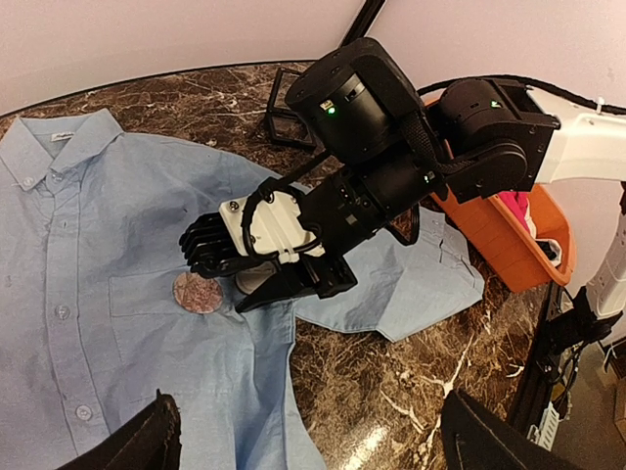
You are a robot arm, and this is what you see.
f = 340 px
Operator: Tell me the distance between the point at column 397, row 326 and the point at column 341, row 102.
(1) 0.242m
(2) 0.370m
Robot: 1
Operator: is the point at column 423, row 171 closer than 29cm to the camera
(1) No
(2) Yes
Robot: 2
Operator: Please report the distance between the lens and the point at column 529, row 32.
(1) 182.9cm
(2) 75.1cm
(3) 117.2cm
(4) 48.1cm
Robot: 4
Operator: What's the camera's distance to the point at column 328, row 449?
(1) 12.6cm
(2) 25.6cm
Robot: 2
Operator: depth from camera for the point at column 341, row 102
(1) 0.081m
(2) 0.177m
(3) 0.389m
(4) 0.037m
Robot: 2
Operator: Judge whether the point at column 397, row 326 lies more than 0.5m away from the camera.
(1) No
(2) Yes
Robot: 1
